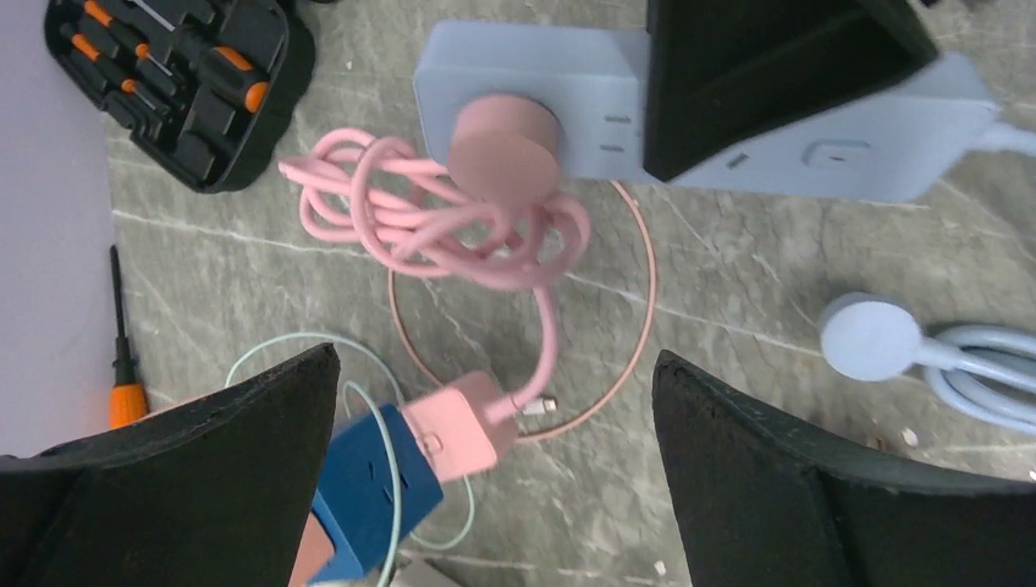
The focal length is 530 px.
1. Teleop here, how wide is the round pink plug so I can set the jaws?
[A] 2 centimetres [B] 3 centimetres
B
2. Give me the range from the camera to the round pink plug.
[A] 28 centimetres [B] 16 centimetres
B
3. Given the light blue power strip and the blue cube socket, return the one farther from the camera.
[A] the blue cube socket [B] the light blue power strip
A
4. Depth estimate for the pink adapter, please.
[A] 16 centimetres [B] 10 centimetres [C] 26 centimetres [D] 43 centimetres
C
